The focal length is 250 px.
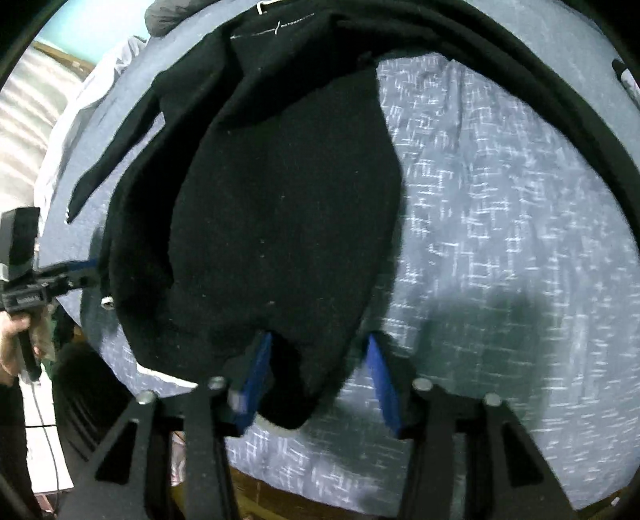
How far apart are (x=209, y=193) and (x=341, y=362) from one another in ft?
0.417

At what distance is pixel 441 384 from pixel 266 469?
0.120 meters

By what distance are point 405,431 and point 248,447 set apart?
11.4cm

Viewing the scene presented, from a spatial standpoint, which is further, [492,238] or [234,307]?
[234,307]

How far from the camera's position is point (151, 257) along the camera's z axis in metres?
0.147

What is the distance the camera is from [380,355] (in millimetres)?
94

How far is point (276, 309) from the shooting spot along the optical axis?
0.415 ft

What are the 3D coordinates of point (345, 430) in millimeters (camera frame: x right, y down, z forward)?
(13, 82, 111)

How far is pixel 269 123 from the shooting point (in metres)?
0.153

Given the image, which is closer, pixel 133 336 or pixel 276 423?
pixel 276 423

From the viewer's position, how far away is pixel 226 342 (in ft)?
0.433

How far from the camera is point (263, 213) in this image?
0.453 ft

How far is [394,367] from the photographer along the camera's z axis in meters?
0.086

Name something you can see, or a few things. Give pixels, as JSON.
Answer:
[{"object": "turquoise wall", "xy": [100, 20]}, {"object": "light striped curtain", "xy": [24, 116]}]

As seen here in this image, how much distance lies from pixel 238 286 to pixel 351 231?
0.069 m

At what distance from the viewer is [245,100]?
0.460ft

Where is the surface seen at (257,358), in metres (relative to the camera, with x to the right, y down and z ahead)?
(-0.025, 0.034, 0.093)
